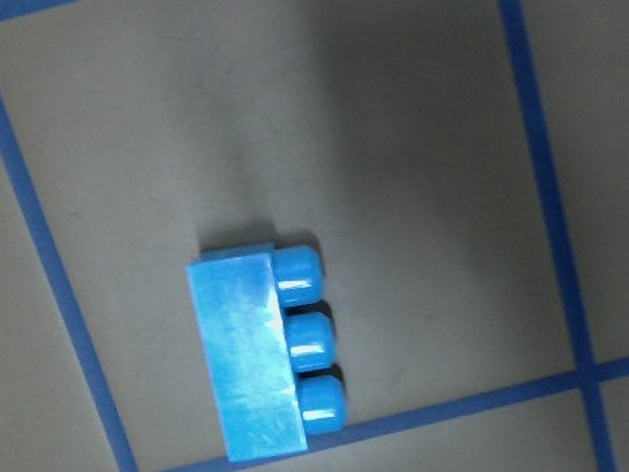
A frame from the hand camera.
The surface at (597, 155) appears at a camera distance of twenty-nine centimetres.
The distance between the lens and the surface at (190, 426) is thirty-two centimetres.
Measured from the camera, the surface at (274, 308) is twenty-eight centimetres away.
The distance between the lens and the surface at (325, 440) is thirty-two centimetres.
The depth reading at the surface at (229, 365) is twenty-eight centimetres.
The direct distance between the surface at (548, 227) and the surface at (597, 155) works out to four centimetres.
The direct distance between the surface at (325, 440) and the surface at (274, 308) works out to nine centimetres.
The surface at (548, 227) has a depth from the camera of thirty centimetres.
